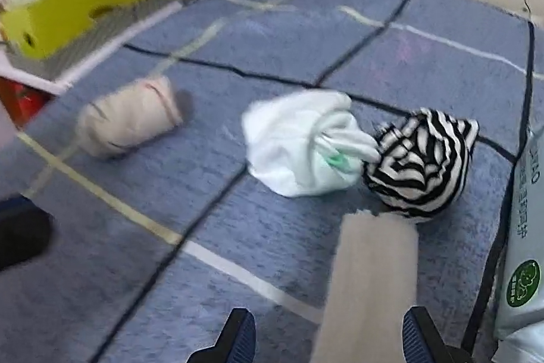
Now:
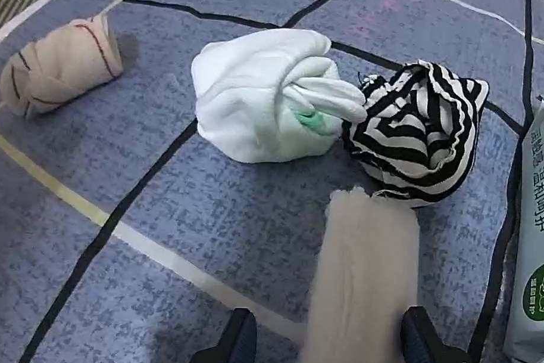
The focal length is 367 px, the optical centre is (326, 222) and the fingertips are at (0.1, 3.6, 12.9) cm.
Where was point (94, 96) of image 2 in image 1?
[162, 144]
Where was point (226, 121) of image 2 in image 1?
[272, 164]
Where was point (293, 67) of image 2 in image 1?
[321, 121]
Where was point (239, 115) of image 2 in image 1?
[282, 160]
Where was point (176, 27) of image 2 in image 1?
[224, 85]
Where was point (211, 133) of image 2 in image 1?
[260, 174]
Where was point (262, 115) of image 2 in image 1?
[300, 159]
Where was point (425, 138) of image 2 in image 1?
[423, 170]
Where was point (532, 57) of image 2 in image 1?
[531, 93]
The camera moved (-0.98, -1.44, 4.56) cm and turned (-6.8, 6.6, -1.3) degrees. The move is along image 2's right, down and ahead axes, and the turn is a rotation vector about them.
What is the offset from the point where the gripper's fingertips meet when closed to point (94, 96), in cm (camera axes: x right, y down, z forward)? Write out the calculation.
Same point in image 1: (162, 144)
Lens distortion: too large to triangulate
Depth by eye ≈ 18.0 cm
Right of the camera ≈ -14.0 cm
Down from the camera ≈ -7.6 cm
Offset = (right, down, depth) - fingertips = (-14.0, -7.6, 18.0) - (0.1, 3.6, 12.9) = (-14.1, -11.2, 5.1) cm
Would the fingertips close on that exact spot? no
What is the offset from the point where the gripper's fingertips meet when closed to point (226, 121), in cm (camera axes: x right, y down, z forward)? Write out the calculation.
Same point in image 1: (272, 164)
Lens distortion: small
Without the rotation = (272, 164) rotated by (6.8, -6.6, 1.3) degrees = (228, 114)
Disparity in y = 114 - 121 = -7 px, too small to triangulate
Depth by eye ≈ 14.8 cm
Right of the camera ≈ -4.2 cm
Down from the camera ≈ -4.3 cm
Offset = (right, down, depth) - fingertips = (-4.2, -4.3, 14.8) - (0.1, 3.6, 12.9) = (-4.3, -7.9, 1.9) cm
Would the fingertips close on that exact spot? no
